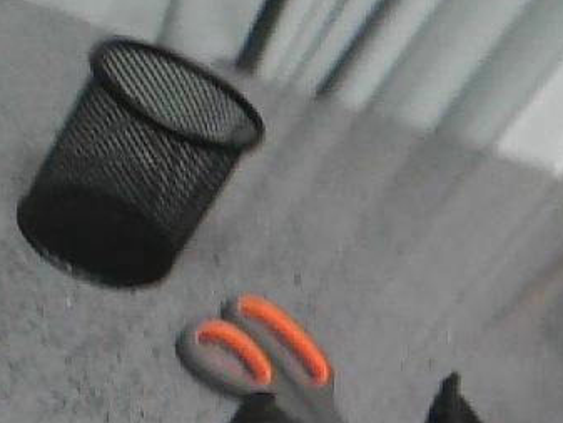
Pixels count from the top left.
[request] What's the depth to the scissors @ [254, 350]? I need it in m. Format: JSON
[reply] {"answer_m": 0.411}
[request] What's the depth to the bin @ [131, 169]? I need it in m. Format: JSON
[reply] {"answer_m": 0.386}
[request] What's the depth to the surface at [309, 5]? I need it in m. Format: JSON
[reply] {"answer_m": 0.732}
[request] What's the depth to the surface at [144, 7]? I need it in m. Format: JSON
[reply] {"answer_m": 0.647}
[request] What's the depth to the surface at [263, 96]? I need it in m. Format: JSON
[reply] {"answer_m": 0.712}
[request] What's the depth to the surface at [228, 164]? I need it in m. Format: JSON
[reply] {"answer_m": 0.387}
